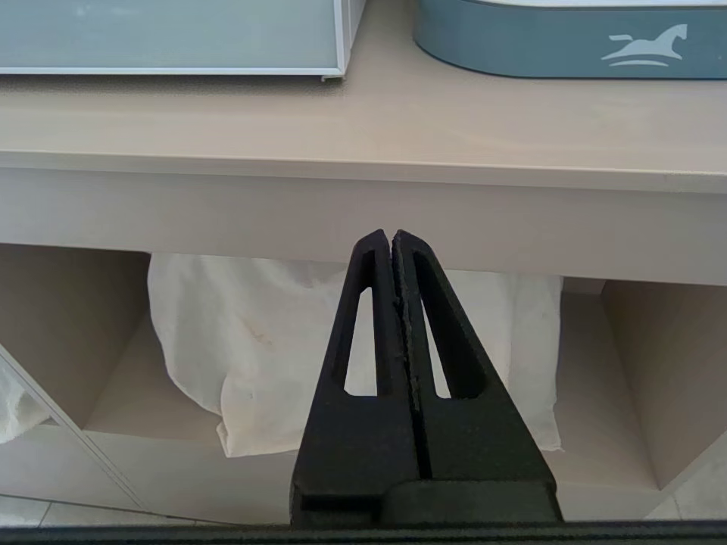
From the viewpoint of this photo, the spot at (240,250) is 39.7 cm away.
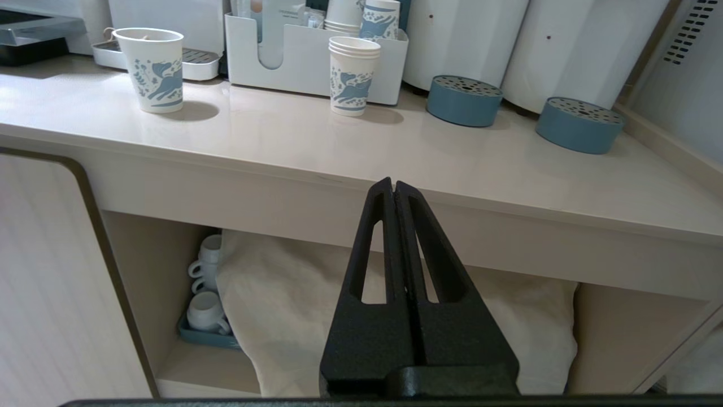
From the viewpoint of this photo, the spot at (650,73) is 74.1 cm away.
